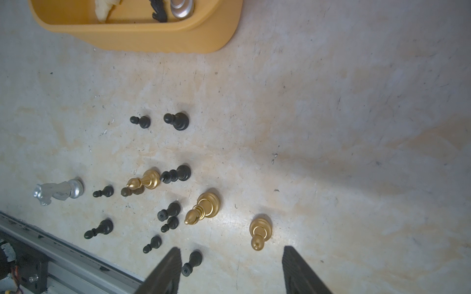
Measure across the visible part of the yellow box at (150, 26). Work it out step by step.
True span ≈ 20.8 cm
Edges: (42, 26), (236, 26)
Span in the image = 236 - 42 = 194 px
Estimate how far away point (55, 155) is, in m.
0.28
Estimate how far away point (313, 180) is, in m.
0.18
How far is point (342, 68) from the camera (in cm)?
16.2
